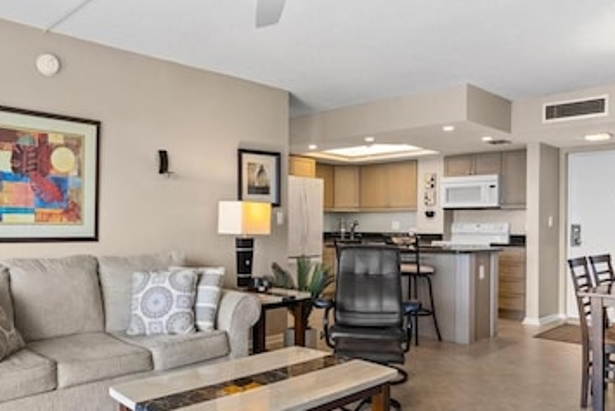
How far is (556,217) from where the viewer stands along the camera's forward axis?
6978mm

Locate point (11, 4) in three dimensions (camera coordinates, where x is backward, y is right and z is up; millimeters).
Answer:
(-2995, -1748, 1189)

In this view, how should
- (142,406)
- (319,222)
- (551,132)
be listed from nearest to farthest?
(142,406) < (551,132) < (319,222)

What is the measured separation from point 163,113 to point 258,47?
897mm

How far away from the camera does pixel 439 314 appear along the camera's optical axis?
557 centimetres

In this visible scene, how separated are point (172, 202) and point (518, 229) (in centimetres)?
482

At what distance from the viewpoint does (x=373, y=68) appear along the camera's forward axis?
456cm

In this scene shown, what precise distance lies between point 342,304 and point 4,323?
2374 mm

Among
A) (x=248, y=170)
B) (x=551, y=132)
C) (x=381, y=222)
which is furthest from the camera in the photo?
(x=381, y=222)

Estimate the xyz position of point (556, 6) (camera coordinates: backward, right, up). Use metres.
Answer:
(-3.42, 1.40, 1.14)

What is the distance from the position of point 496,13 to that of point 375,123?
2.26m

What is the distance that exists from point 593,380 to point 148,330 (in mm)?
2589

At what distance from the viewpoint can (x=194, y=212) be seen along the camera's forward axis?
4364 mm

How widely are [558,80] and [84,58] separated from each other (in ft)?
13.1

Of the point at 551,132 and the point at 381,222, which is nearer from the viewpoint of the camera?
the point at 551,132

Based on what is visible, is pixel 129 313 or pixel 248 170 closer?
pixel 129 313

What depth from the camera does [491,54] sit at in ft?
14.1

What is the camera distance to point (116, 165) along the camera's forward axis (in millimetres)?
3817

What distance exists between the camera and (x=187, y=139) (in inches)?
170

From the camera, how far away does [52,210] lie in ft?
11.2

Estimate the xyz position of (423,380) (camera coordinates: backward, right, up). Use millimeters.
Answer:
(-4070, 820, -1281)

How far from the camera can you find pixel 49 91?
344 cm

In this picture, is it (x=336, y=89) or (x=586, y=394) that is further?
(x=336, y=89)
